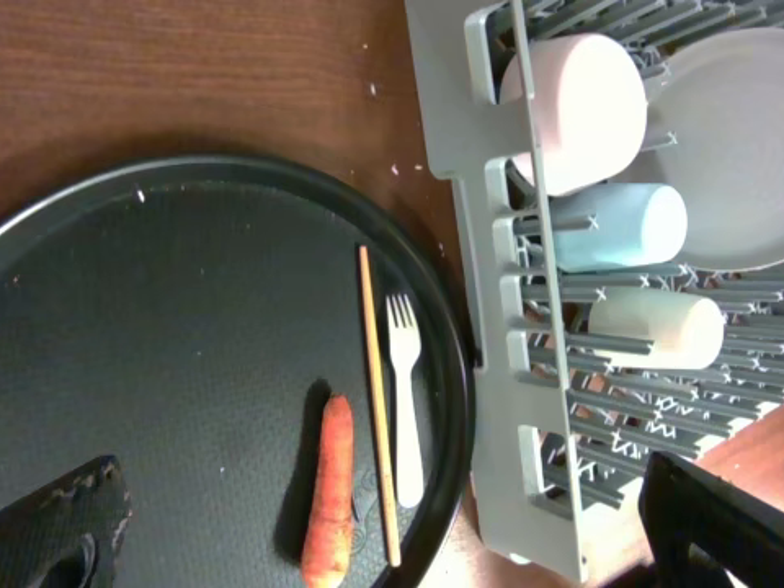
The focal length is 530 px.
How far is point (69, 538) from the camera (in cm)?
7.9
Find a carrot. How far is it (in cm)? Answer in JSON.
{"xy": [327, 544], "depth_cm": 34.6}
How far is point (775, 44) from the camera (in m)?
0.385
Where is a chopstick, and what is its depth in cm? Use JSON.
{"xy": [363, 252], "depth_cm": 37.8}
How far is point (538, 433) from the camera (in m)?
0.381
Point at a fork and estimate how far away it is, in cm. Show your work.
Pixel: (404, 327)
Edges: (403, 294), (411, 506)
Apparent span = sqrt((411 - 403)^2 + (506 - 294)^2) = 212 px
Real span: about 16.1 cm
Depth = focal length * real span / apparent span = 530 * 16.1 / 212 = 40.2 cm
